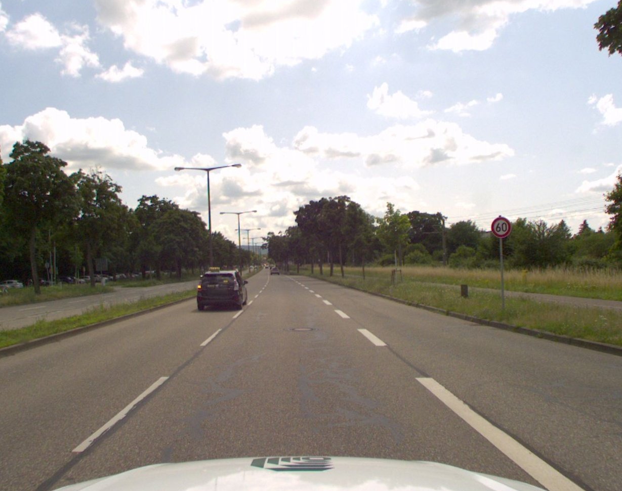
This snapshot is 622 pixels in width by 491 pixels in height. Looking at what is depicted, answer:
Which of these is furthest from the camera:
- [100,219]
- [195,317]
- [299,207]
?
[299,207]

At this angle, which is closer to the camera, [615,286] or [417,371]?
[417,371]

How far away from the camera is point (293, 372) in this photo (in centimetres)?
733

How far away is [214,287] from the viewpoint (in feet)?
58.7

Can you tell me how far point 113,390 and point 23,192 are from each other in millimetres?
33568

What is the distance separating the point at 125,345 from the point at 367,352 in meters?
5.12

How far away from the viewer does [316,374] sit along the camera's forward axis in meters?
7.13

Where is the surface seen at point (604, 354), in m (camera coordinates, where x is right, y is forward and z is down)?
(5.30, 9.15, 1.98)

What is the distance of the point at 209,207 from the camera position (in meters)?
40.8

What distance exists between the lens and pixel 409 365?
25.9 feet

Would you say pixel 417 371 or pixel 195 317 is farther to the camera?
pixel 195 317

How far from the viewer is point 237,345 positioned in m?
10.0

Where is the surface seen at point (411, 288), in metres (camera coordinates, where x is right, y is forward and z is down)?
(4.95, 24.72, 2.19)

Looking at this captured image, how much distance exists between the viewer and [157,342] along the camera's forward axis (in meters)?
10.6

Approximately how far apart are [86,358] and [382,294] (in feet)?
68.1

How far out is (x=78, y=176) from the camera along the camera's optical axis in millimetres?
46540

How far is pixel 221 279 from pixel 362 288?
59.5 feet

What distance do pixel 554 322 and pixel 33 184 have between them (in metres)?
33.4

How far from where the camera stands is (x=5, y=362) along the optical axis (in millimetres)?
8225

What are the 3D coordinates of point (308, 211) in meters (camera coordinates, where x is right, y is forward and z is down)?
(-0.53, 67.27, -4.50)

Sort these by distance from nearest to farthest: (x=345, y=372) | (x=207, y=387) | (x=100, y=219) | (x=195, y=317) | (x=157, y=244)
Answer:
(x=207, y=387) → (x=345, y=372) → (x=195, y=317) → (x=100, y=219) → (x=157, y=244)

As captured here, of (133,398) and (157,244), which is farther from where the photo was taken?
(157,244)

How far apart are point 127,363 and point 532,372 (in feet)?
21.2
